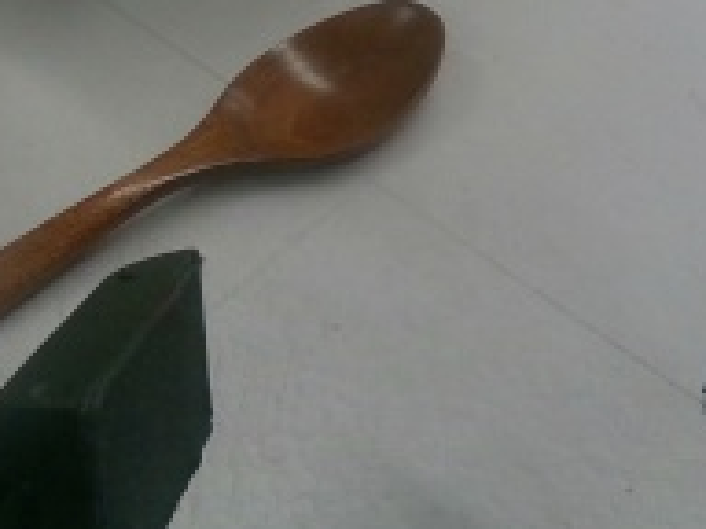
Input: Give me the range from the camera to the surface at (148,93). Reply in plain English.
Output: It's 218 millimeters away.
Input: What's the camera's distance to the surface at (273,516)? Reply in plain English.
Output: I'd estimate 150 millimeters.
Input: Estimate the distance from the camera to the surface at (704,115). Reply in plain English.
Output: The camera is 215 millimeters from the surface at (704,115).
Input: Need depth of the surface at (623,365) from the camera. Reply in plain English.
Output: Somewhere near 169 millimeters.
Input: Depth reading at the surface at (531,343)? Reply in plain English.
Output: I'd estimate 172 millimeters.
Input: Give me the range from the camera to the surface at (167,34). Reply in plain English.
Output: It's about 233 millimeters away.
